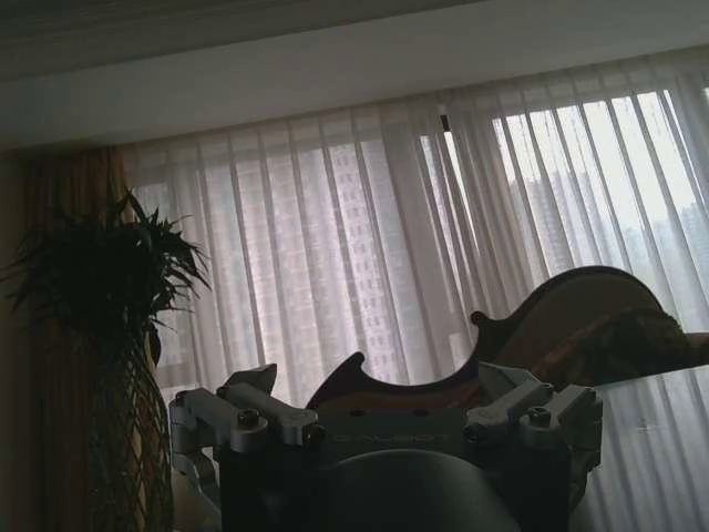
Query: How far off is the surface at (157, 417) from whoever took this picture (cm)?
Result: 180.8 cm
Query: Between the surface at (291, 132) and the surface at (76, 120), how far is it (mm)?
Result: 1121 mm
